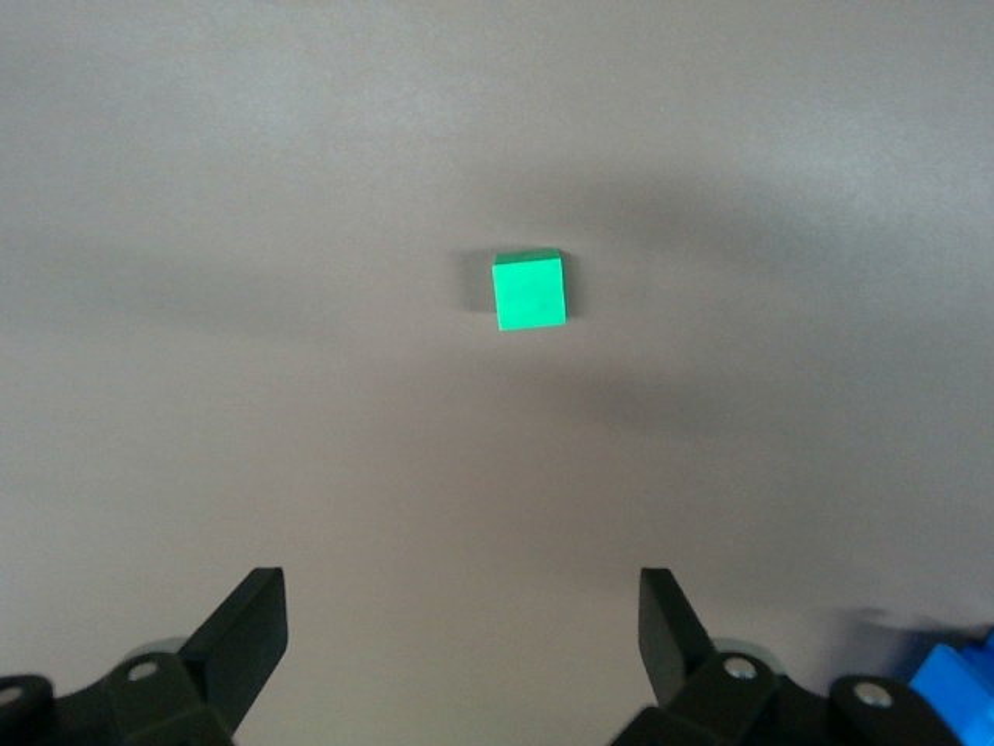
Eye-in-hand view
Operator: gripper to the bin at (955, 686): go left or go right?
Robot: right
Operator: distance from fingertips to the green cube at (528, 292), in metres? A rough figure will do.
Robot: approximately 0.18 m
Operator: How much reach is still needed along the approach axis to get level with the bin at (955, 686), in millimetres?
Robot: approximately 194 mm
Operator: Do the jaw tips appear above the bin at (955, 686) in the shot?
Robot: yes
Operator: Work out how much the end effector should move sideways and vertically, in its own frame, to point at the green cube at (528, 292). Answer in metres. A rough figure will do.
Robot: right: 0.02 m, up: 0.09 m
